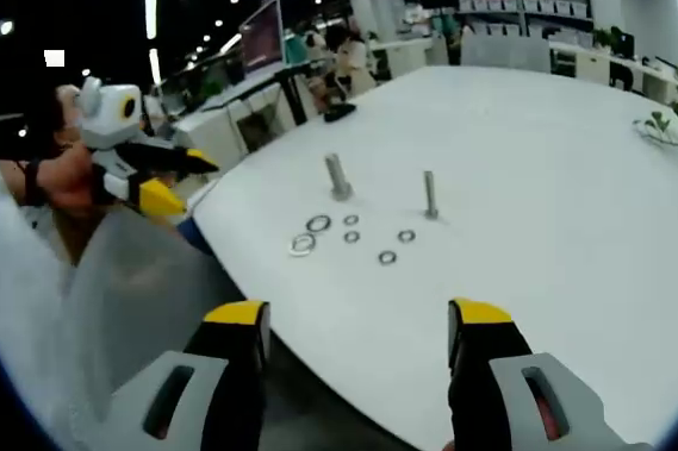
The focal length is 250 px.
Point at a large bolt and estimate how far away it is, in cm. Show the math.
Pixel: (341, 187)
Endpoints: (334, 154), (343, 200)
Span in pixels = √((343 − 334)² + (200 − 154)²) = 47 px
Actual span ≈ 6.9 cm
Depth = focal length × actual span ÷ span in pixels = 250 × 6.9 ÷ 47 = 36.7 cm
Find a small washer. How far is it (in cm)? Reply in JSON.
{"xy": [319, 223], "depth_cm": 33.6}
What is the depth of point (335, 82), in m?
2.201
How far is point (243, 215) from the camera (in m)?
0.400
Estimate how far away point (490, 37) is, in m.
0.845
